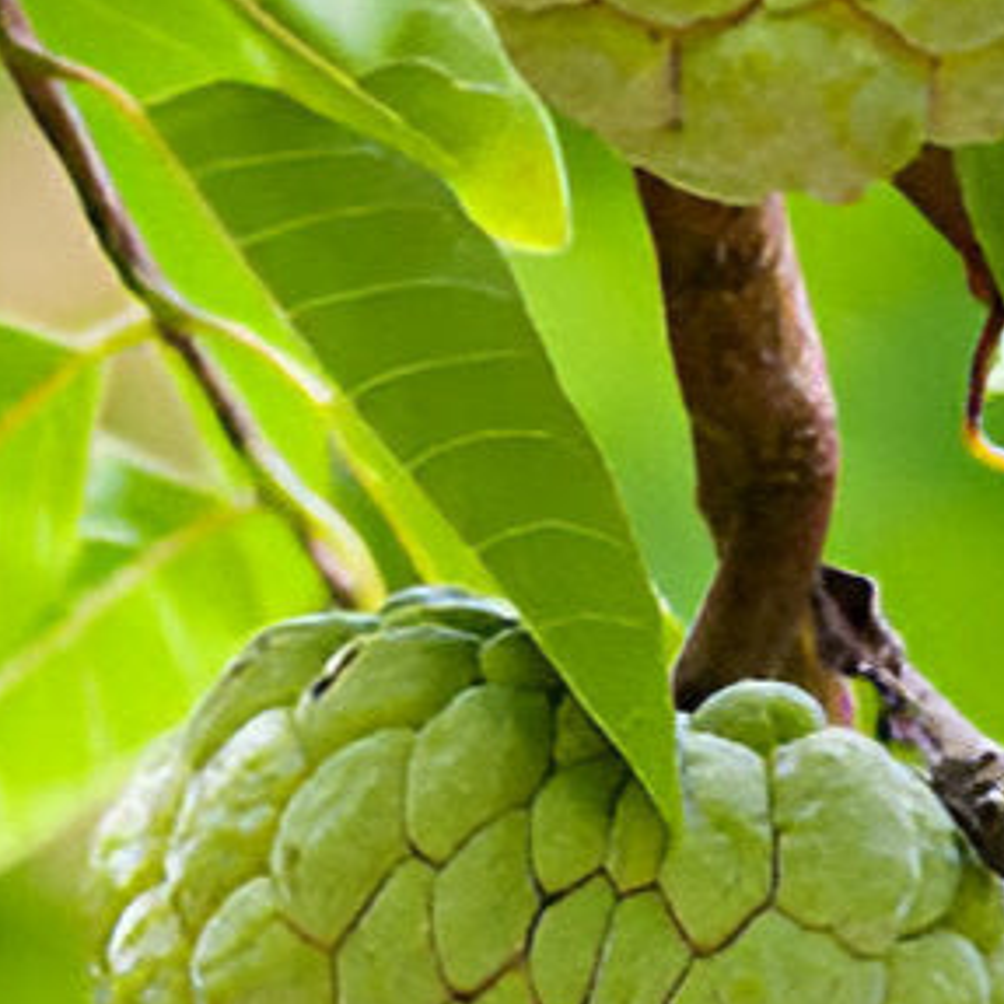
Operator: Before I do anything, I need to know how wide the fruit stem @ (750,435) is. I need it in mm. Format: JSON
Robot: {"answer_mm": 12}
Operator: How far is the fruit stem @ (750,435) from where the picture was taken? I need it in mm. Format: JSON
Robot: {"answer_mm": 473}
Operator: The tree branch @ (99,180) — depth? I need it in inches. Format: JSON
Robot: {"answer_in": 20}
